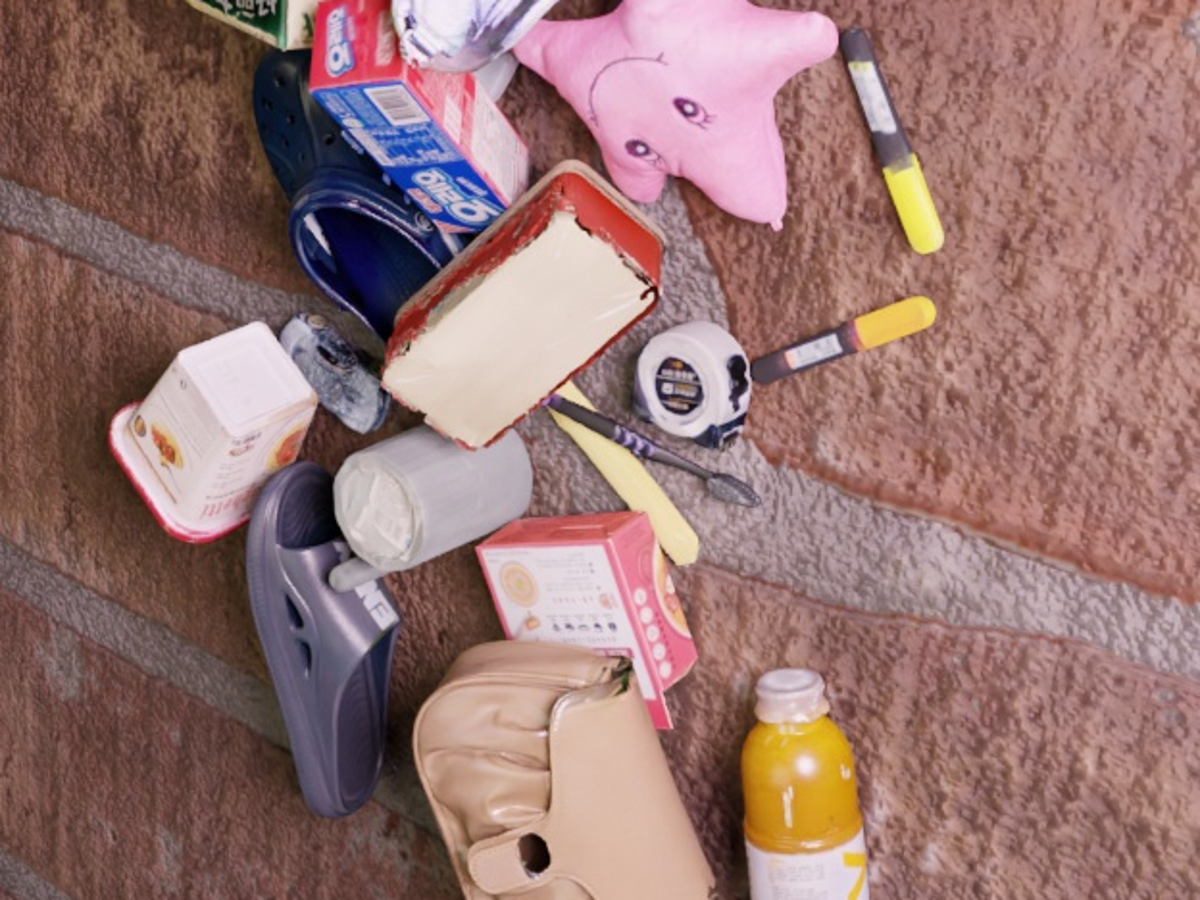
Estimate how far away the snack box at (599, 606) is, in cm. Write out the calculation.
Opposite edges: (478, 545), (670, 728)
Actual size: about 16.5 cm
Size in the image = sqrt((670 - 478)^2 + (728 - 545)^2) = 265 px
Focal length: about 1760 px
Distance from the camera = focal length * actual size / size in the image = 1760 * 16.5 / 265 = 109.6 cm
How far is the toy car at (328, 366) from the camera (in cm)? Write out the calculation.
Opposite edges: (300, 313), (376, 429)
Actual size: about 9.6 cm
Size in the image = sqrt((376 - 300)^2 + (429 - 313)^2) = 139 px
Distance from the camera = focal length * actual size / size in the image = 1760 * 9.6 / 139 = 121.6 cm
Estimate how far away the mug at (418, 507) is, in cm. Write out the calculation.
Opposite edges: (338, 526), (527, 451)
Actual size: about 13.1 cm
Size in the image = sqrt((527 - 338)^2 + (526 - 451)^2) = 203 px
Distance from the camera = focal length * actual size / size in the image = 1760 * 13.1 / 203 = 113.6 cm
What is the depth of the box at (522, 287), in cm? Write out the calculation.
Opposite edges: (413, 411), (635, 208)
Actual size: about 17.4 cm
Size in the image = sqrt((635 - 413)^2 + (411 - 208)^2) = 301 px
Distance from the camera = focal length * actual size / size in the image = 1760 * 17.4 / 301 = 101.7 cm
